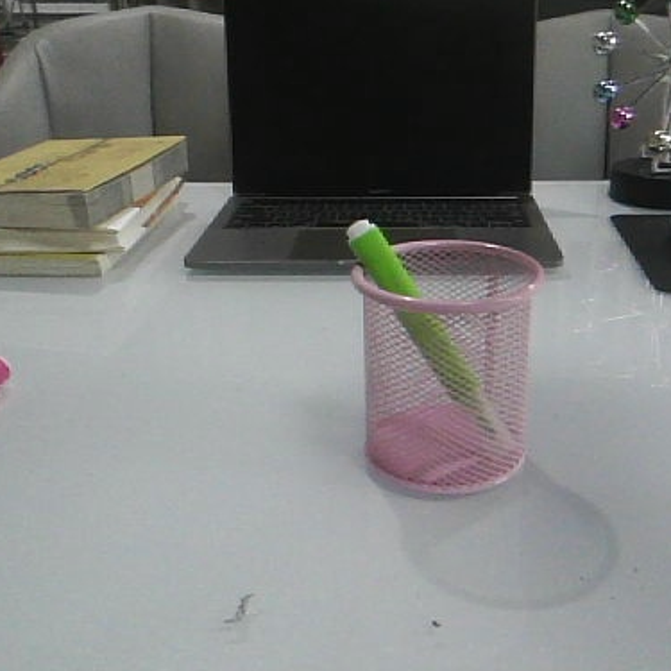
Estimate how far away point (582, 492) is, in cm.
41.7
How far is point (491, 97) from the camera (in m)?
0.864
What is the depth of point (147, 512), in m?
0.405
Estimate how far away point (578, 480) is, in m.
0.423
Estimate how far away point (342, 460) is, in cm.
44.4
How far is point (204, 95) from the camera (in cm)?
122.3
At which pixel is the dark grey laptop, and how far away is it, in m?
(362, 113), 0.871 m
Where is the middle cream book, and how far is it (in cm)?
(113, 231), 69.7 cm
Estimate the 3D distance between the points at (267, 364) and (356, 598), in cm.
22.9
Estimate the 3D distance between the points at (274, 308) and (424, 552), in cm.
29.7
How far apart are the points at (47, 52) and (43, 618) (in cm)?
106.6
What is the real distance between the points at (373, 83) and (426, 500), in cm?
56.4
